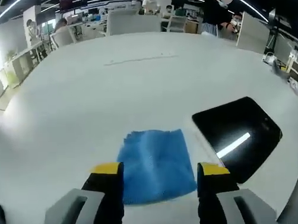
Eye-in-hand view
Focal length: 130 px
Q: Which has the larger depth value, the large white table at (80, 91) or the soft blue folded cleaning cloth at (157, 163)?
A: the large white table
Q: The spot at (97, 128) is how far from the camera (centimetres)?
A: 21.8 centimetres
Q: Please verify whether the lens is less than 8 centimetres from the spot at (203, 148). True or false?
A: false
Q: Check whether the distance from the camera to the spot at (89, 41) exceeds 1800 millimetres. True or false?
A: false
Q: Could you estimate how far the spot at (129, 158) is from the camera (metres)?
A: 0.163 metres
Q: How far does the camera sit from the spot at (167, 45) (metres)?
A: 0.597 metres
